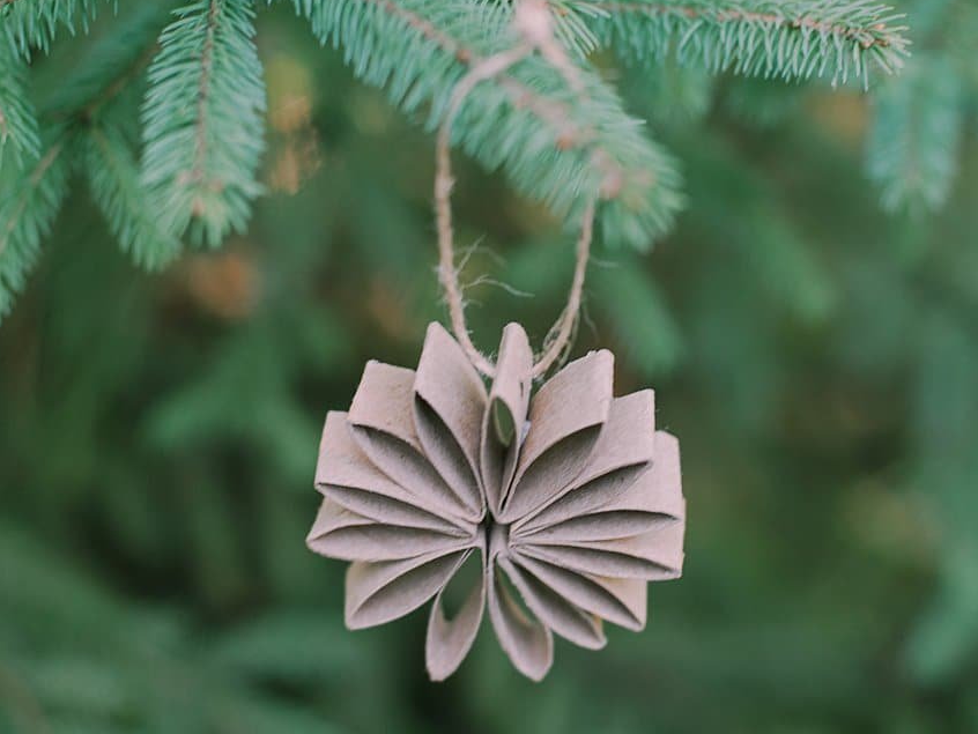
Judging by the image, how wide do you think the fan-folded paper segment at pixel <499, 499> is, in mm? 62 millimeters
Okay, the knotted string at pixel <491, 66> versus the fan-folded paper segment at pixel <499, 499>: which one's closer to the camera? the knotted string
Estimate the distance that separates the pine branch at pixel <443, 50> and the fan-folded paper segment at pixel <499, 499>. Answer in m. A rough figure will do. 0.08 meters
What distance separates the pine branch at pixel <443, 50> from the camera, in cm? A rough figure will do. 22 centimeters
